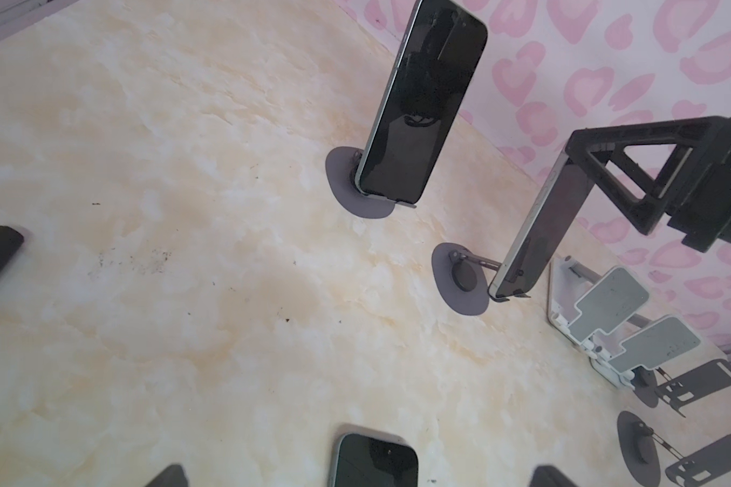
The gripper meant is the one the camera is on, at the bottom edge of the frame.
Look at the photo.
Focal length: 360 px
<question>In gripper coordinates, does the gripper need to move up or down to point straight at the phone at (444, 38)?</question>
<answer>Up.</answer>
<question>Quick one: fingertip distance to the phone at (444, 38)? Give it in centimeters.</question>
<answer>29.6 centimetres.</answer>
